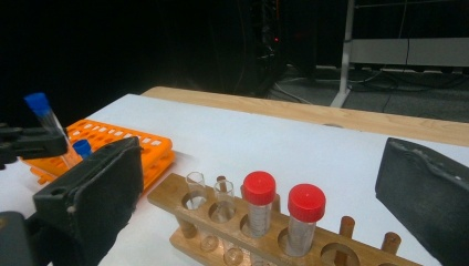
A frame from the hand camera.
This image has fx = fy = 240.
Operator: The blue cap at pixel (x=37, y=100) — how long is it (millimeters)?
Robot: Approximately 23 mm.
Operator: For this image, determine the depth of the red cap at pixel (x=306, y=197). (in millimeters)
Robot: It's roughly 136 mm from the lens.
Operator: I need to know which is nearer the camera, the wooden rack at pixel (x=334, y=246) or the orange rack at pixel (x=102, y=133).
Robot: The wooden rack is in front.
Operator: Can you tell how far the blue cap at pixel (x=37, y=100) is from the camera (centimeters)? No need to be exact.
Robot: I'd say 23 cm.
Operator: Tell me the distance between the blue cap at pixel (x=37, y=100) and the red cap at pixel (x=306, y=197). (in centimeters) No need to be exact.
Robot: That's roughly 26 cm.
